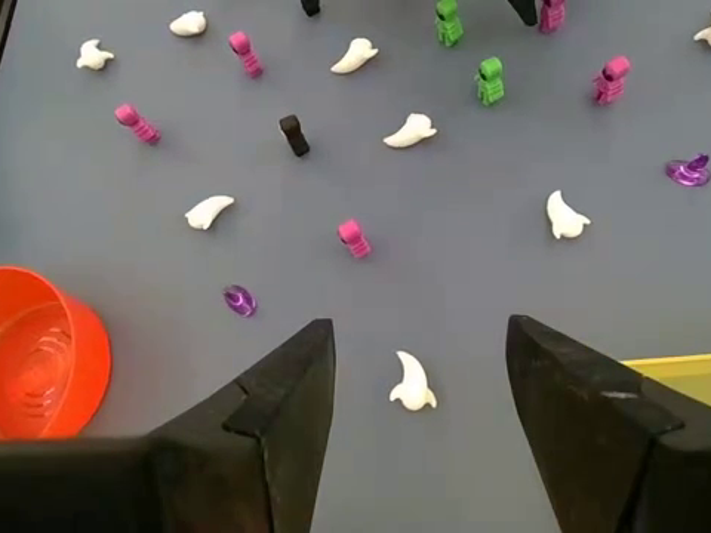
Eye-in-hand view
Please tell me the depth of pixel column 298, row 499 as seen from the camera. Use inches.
3.0
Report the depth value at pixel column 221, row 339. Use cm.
29.9
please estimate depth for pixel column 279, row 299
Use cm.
29.9
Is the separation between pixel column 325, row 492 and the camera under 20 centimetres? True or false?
False.
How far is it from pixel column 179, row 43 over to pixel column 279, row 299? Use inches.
8.7
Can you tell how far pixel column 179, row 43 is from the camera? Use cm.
36.9
